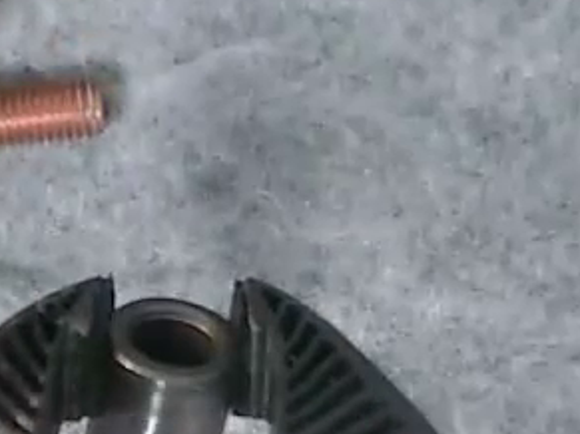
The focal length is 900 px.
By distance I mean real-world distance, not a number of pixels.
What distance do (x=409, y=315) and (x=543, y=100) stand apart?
4.1 centimetres

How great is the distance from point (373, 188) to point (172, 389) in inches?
2.05

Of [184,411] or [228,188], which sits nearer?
[184,411]

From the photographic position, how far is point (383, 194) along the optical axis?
5.88 inches

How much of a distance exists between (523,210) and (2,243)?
0.284ft

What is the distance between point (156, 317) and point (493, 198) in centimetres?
6.0

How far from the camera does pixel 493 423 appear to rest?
0.517ft

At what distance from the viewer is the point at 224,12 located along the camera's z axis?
14.2cm

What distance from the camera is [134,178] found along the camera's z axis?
148mm

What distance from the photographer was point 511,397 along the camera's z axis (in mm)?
157

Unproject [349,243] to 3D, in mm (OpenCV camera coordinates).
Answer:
(10, 4, 151)

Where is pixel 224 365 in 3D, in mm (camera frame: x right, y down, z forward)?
(-9, 20, 120)

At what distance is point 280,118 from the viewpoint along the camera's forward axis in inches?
5.76

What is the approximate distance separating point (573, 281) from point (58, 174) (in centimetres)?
8.7

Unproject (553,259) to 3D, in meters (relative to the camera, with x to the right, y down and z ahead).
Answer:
(0.043, 0.007, 0.152)

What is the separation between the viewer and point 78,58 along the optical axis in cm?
14.3

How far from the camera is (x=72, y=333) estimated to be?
114 mm

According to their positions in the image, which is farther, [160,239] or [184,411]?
[160,239]

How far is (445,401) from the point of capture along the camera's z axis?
15.7 centimetres

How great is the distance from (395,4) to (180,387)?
0.07 metres
